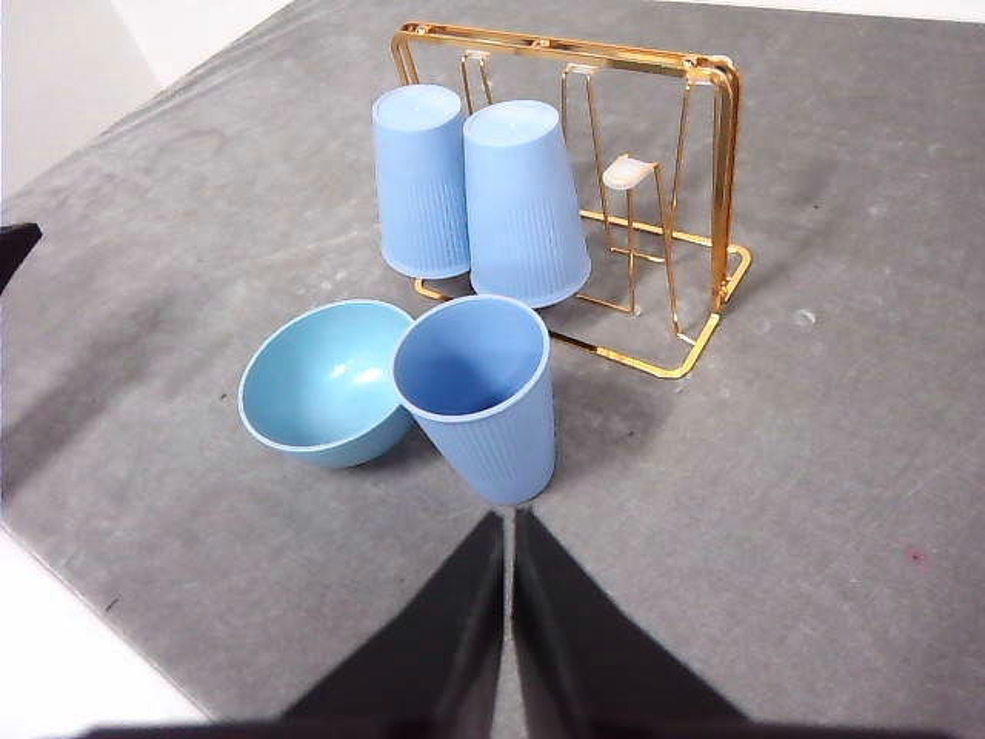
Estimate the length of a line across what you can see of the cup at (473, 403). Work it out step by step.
True size ≈ 11.3 cm
Edge pixels: (468, 298), (478, 494)
Size in pixels = √((478 − 468)² + (494 − 298)²) = 196 px
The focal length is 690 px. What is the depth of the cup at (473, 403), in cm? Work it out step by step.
Depth = focal length × true size / size in pixels = 690 × 11.3 / 196 = 39.8 cm
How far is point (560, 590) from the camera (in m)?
0.09
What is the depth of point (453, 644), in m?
0.08
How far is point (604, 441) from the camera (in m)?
0.42
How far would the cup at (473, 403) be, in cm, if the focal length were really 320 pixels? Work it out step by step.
Depth = focal length × true size / size in pixels = 320 × 11.3 / 196 = 18.4 cm
